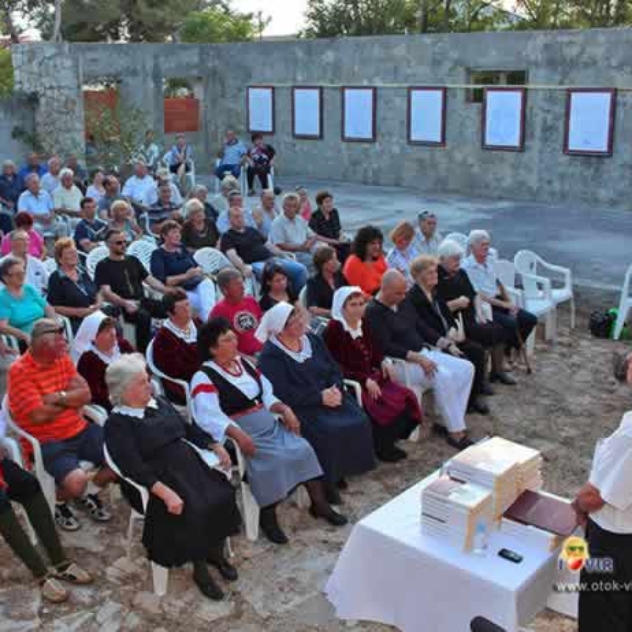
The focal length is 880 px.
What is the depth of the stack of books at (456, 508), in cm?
337.1
